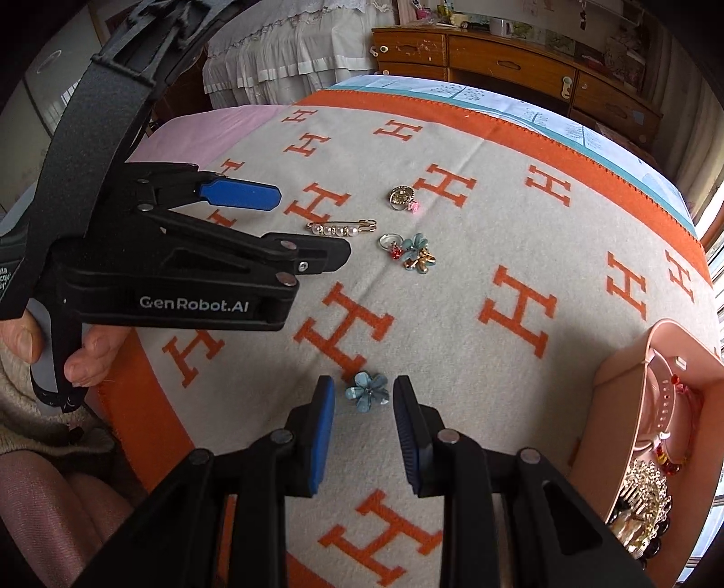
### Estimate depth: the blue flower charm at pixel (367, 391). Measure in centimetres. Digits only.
13.7

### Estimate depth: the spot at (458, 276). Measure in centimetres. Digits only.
16.2

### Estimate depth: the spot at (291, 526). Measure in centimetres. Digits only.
10.9

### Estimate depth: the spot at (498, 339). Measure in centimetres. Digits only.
14.0

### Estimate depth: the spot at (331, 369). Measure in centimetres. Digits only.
14.8

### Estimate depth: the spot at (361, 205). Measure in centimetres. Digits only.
20.4

